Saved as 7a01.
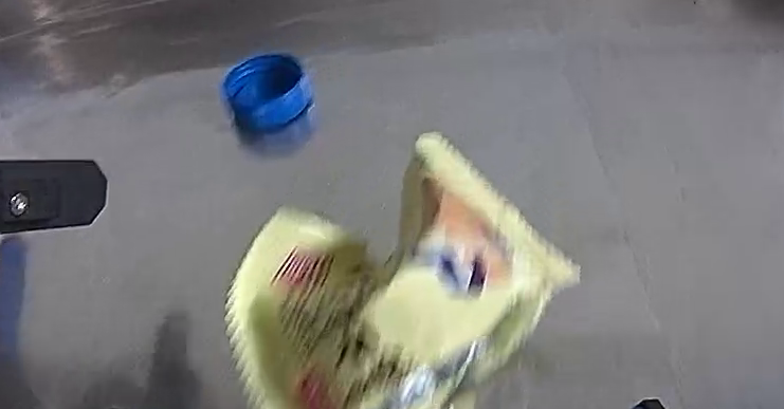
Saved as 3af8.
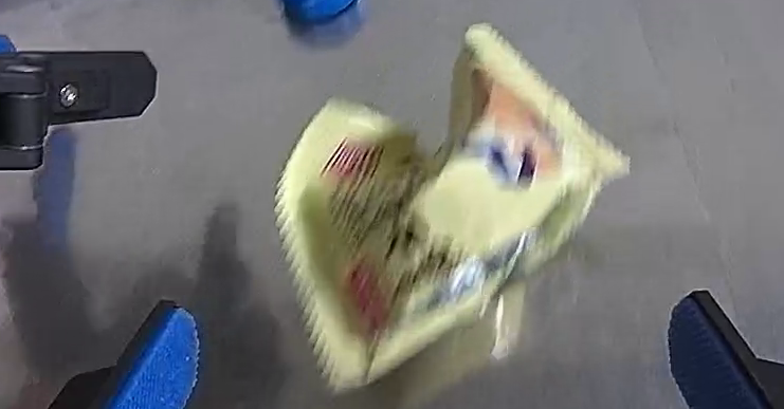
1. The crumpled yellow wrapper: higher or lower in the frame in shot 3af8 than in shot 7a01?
Higher.
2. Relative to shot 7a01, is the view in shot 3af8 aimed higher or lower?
Lower.
